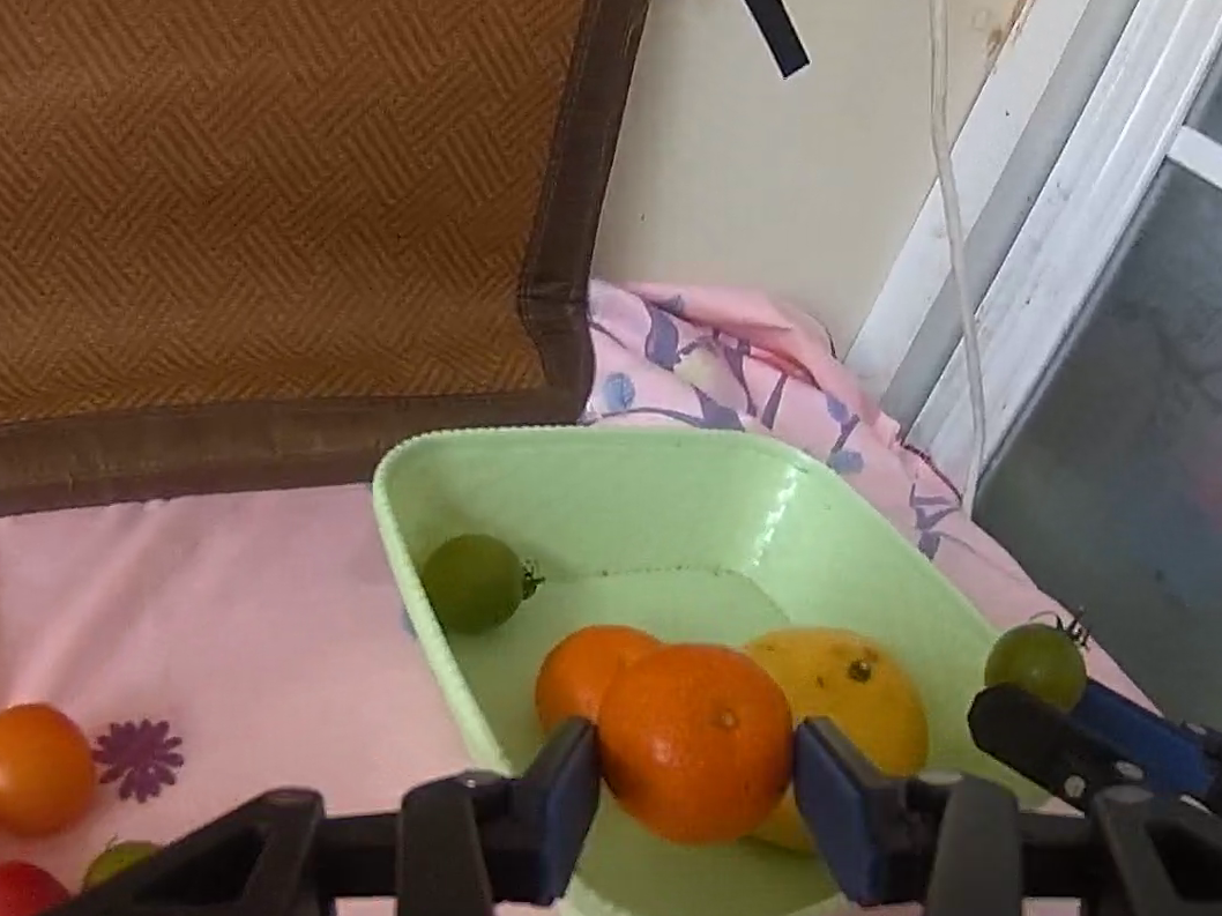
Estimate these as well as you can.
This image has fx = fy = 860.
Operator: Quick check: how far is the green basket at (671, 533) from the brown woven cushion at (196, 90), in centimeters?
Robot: 24.5 centimeters
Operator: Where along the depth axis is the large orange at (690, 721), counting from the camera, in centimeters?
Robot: 14.1 centimeters
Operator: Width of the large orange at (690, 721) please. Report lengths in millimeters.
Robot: 32 millimeters
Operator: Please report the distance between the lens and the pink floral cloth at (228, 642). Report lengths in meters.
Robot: 0.218 meters
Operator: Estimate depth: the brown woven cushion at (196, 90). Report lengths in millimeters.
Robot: 241 millimeters
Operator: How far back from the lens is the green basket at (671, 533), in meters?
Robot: 0.308 meters
